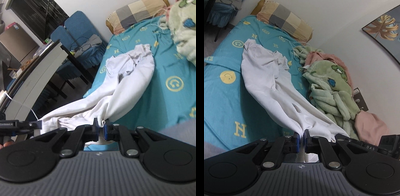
Relative to the camera, the spot at pixel column 336, row 78 sits at a depth of 70.1 centimeters.
The spot at pixel column 370, row 90 sits 92.2 centimeters from the camera.
From where the picture was taken, the spot at pixel column 246, row 118 is about 34.8 centimeters away.
